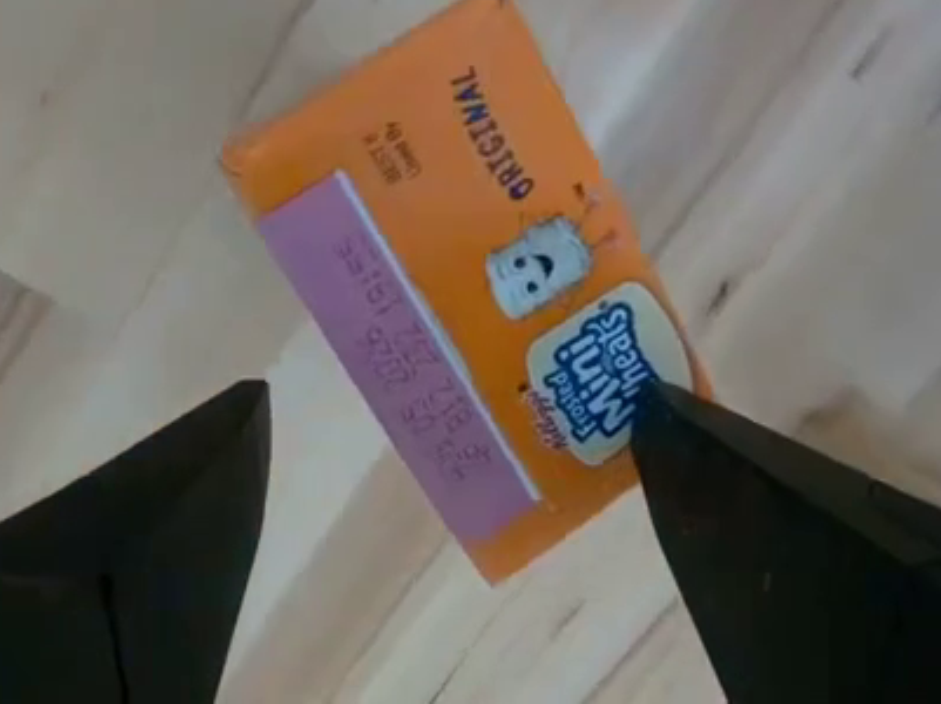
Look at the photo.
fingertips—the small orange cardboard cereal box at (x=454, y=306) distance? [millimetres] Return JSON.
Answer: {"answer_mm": 17}
